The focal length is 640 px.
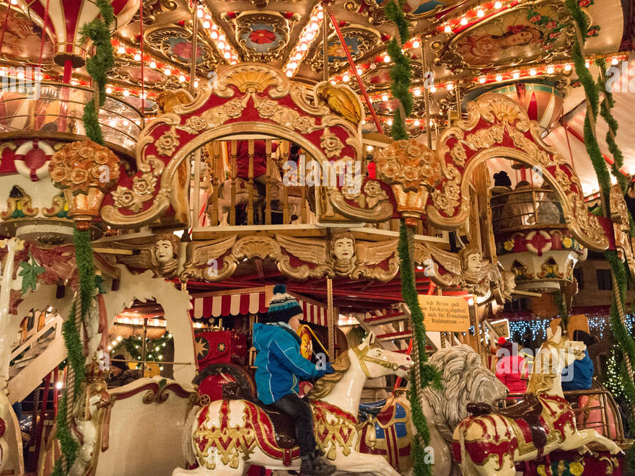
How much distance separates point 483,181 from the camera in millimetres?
7829

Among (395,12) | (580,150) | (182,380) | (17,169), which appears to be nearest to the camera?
(395,12)

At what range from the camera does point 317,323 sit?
10082 mm

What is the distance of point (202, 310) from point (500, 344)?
5982 mm

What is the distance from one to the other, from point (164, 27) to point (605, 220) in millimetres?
6548

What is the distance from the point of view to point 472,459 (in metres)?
5.83

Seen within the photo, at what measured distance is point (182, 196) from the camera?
20.4 feet

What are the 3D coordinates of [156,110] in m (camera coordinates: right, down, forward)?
(-2.74, -2.17, 10.79)

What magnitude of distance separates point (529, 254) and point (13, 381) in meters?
6.27

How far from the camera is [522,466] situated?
6702 mm

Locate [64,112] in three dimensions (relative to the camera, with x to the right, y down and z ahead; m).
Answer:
(-2.65, -1.31, 6.65)

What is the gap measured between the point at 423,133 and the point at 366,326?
4.44 m

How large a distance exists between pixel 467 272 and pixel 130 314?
248 inches

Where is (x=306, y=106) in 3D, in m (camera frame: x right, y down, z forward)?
(-0.10, -1.17, 5.64)

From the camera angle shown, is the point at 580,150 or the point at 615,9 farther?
the point at 580,150

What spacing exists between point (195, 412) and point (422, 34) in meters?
6.31

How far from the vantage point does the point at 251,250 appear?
7058mm

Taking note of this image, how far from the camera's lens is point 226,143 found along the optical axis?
9.10m

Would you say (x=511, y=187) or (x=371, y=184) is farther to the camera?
(x=511, y=187)

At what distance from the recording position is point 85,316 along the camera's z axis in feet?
15.5

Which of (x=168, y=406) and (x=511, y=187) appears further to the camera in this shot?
(x=511, y=187)

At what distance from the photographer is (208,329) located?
33.2ft

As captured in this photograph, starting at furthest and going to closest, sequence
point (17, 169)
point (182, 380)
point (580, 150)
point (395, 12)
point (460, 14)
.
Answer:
point (580, 150)
point (460, 14)
point (182, 380)
point (17, 169)
point (395, 12)
